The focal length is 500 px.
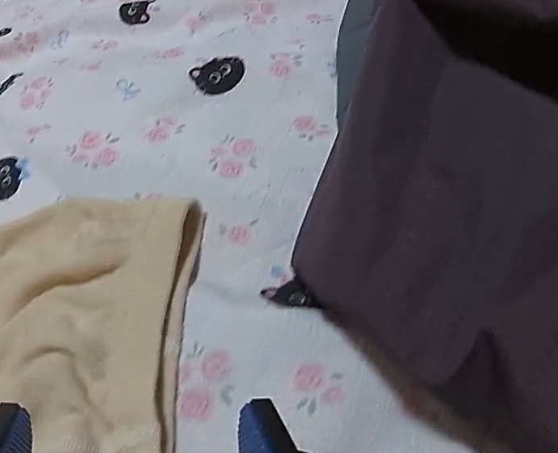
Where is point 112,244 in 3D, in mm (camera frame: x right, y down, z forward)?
(-73, 8, 212)

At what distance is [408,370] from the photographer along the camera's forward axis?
0.15 m

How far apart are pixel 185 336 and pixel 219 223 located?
60 mm

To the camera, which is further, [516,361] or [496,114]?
[496,114]

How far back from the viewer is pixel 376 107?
17.7 centimetres

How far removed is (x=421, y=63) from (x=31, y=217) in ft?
0.64

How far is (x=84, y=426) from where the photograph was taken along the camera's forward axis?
0.16 metres

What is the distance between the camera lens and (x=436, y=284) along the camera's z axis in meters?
0.15

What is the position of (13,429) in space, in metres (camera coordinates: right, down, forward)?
(-0.055, 0.044, 0.089)

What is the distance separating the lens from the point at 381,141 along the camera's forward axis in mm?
175

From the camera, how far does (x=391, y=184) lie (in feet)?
0.56

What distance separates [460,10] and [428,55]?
0.02 m

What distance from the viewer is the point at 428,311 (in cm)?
15.1

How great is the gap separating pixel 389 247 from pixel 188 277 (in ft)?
0.29

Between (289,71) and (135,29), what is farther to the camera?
(135,29)

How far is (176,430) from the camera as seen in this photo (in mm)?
168
